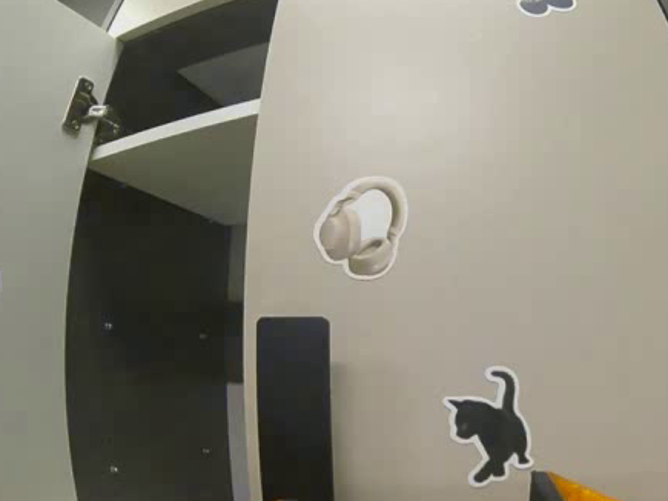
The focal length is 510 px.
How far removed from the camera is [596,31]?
0.781 ft

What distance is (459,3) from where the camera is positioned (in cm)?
27.2

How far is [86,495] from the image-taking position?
372mm

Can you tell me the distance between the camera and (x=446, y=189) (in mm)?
240

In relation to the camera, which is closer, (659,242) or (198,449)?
(659,242)

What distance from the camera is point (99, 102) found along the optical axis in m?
0.432

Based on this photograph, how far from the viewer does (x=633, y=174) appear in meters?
0.211

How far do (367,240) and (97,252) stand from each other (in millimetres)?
317

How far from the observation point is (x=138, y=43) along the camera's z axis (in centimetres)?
46.6

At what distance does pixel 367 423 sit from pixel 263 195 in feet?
0.488

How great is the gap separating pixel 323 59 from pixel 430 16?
0.245ft

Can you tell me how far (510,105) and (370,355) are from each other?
0.166m

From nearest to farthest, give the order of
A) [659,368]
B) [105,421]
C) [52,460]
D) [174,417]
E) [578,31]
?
[659,368] → [578,31] → [52,460] → [105,421] → [174,417]

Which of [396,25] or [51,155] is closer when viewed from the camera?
[396,25]

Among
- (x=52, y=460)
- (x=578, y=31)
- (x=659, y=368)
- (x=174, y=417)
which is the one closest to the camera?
(x=659, y=368)

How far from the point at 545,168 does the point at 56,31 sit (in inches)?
17.76

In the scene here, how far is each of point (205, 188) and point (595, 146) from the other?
399 mm

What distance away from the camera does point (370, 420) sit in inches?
8.74

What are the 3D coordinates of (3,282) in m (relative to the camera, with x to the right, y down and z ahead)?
(-0.267, 0.022, 0.330)

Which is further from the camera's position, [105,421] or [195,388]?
[195,388]

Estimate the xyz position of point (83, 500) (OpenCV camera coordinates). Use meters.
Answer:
(-0.248, 0.257, 0.366)

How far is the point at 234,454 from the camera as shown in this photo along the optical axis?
60.6 cm

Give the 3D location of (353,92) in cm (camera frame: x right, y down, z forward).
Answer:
(0.9, -10.4, 27.4)
